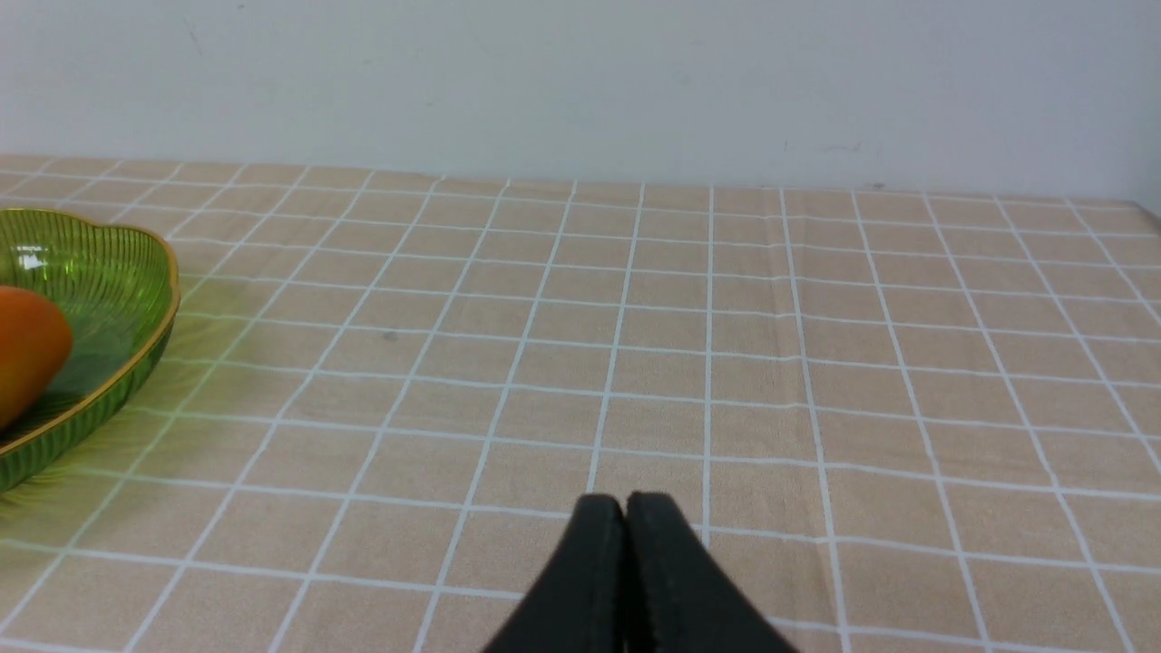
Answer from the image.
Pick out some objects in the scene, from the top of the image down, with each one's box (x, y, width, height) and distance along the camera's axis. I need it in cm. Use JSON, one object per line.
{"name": "green bowl", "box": [0, 209, 180, 283], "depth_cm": 42.3}
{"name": "orange fruit", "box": [0, 286, 73, 144], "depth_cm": 34.9}

